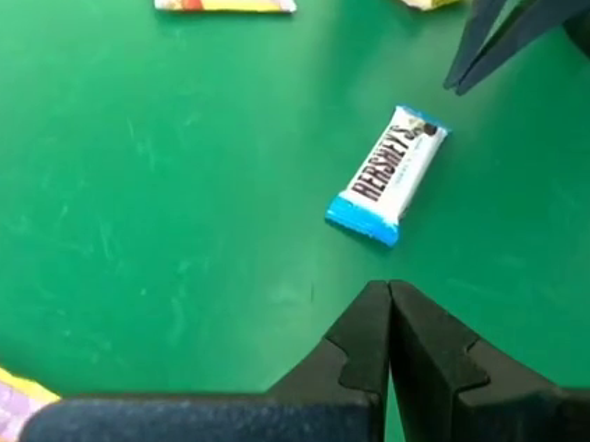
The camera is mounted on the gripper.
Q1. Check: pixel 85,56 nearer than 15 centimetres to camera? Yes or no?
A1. no

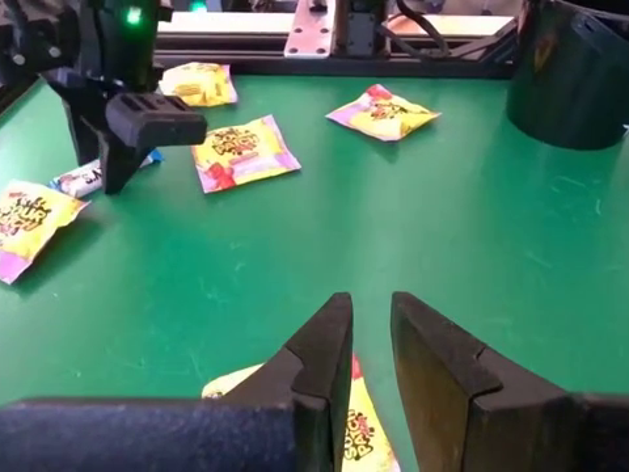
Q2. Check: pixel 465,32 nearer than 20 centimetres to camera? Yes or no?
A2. no

